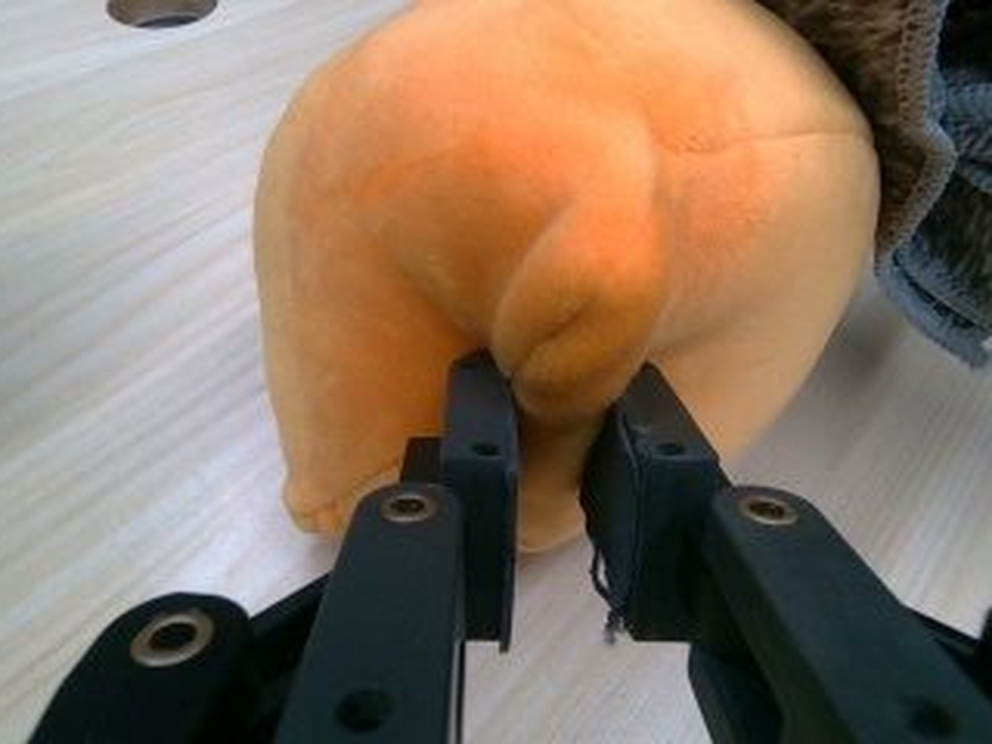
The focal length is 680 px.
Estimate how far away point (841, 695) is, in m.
0.048
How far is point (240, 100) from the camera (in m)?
0.273
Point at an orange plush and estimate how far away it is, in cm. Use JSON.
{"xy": [568, 187], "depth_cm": 8.0}
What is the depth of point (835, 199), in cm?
9.7
